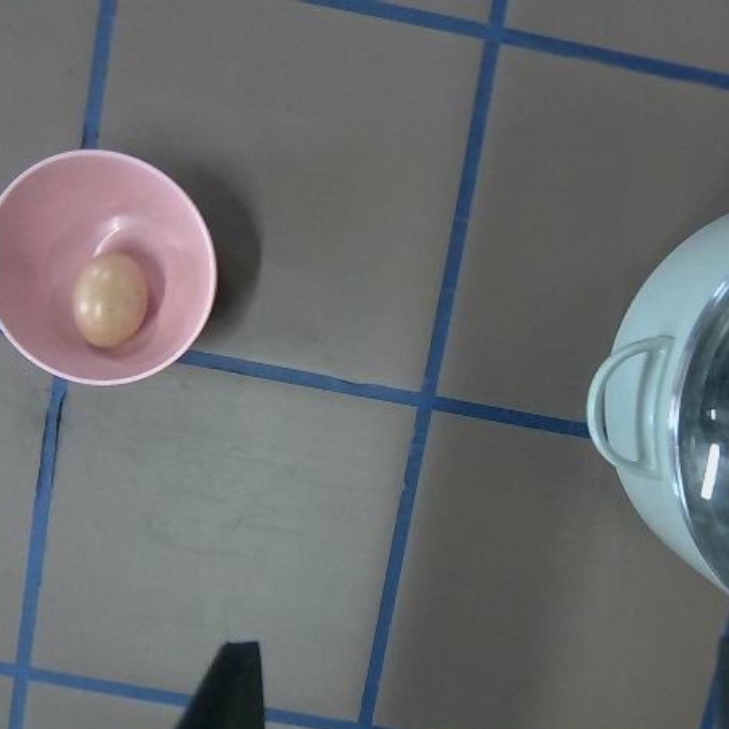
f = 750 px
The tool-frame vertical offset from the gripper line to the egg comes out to 8.7 centimetres up.
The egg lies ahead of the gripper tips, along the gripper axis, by 30.7 centimetres.
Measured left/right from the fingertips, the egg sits 20.5 centimetres to the left.
